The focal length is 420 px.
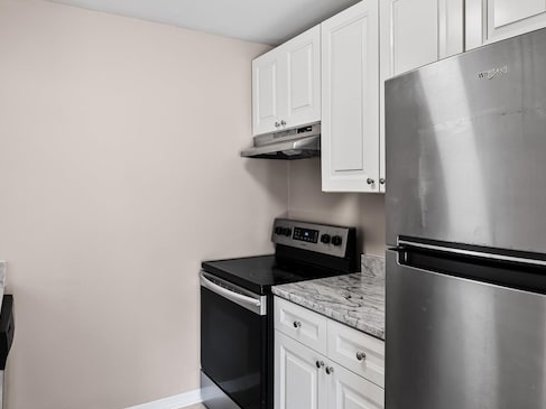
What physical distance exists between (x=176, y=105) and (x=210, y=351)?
57.9 inches

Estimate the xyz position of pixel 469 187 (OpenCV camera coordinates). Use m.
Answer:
(0.44, -0.04, 0.95)

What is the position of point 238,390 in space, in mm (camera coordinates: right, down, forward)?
(-180, 962, 2193)

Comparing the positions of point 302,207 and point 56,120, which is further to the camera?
point 302,207

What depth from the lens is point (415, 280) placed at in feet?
3.55

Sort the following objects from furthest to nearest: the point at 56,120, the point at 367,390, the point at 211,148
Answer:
1. the point at 211,148
2. the point at 56,120
3. the point at 367,390

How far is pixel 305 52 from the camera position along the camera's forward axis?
2.20 m

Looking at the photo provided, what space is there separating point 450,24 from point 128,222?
1.85m

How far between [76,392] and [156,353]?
445 mm

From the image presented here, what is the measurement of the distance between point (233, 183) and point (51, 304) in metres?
1.23

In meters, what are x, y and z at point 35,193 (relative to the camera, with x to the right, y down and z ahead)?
(-1.21, -0.06, 2.11)

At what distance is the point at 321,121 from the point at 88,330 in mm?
1663

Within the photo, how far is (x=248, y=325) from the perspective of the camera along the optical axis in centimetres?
210

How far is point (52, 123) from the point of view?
214 centimetres

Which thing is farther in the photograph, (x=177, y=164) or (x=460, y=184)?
(x=177, y=164)

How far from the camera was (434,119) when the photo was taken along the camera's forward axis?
40.6 inches

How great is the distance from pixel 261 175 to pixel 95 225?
109cm

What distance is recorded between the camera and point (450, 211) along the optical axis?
0.99 meters

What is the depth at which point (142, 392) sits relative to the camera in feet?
8.00

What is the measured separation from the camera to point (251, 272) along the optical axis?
229 centimetres

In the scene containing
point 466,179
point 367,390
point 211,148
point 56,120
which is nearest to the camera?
point 466,179

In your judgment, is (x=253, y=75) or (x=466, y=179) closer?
(x=466, y=179)

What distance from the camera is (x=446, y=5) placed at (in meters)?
1.47
